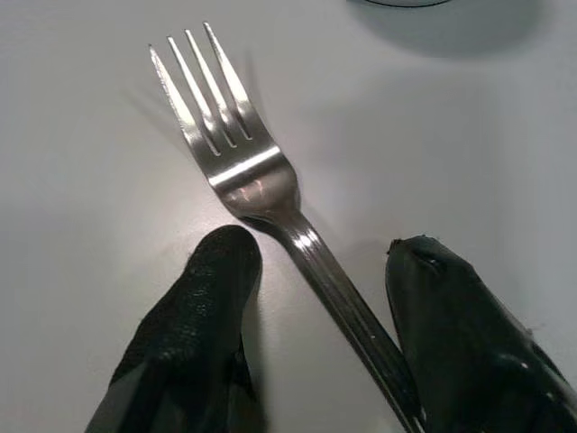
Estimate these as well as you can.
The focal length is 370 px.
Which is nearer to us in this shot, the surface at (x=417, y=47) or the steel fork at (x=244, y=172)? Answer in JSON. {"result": "steel fork at (x=244, y=172)"}
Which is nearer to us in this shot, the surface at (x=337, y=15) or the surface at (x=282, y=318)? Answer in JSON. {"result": "surface at (x=282, y=318)"}
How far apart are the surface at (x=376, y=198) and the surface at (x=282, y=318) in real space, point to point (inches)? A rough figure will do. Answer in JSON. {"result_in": 2}
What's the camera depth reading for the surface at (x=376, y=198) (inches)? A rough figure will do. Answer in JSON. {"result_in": 4}
